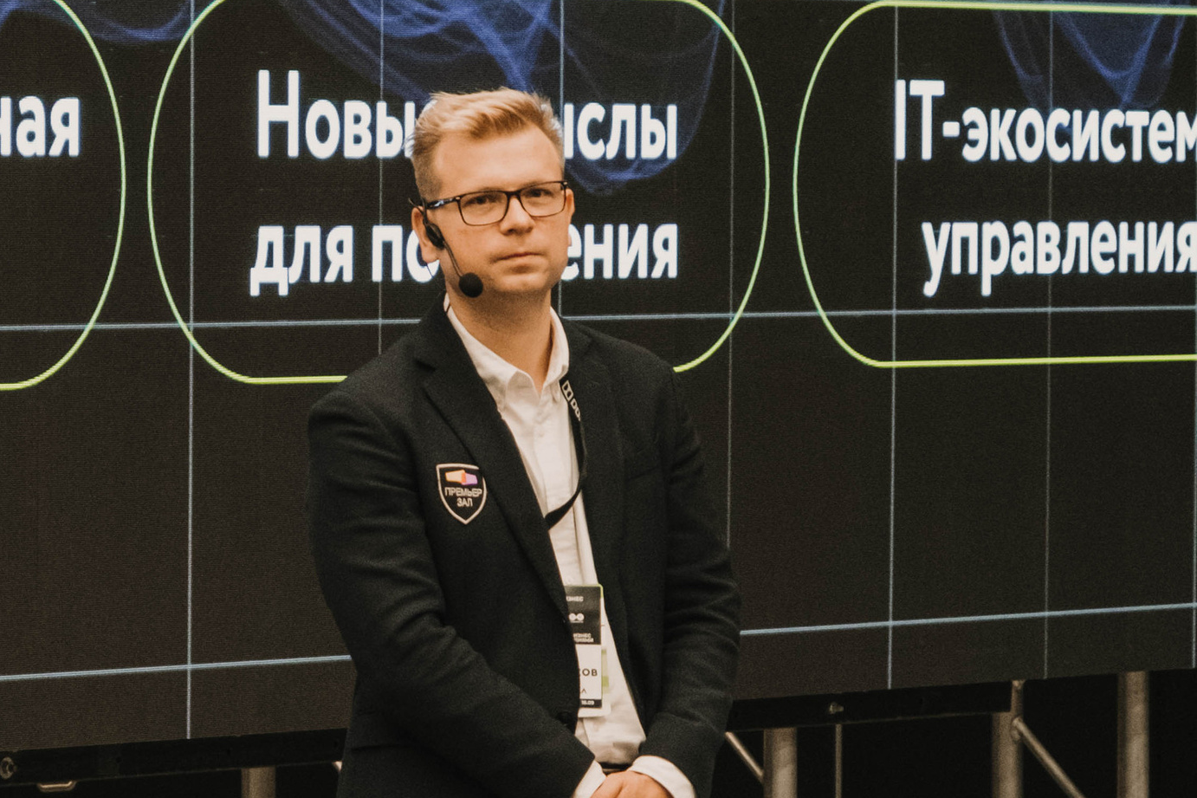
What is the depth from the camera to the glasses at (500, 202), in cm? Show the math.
Edges: (423, 210), (572, 189)
True size across the view ≈ 18.6 cm
Apparent size = √((572 - 423)² + (210 - 189)²) = 150 px
Focal length ≈ 9030 px
Distance from the camera = focal length · true size / apparent size = 9030 · 18.6 / 150 = 1119.7 cm
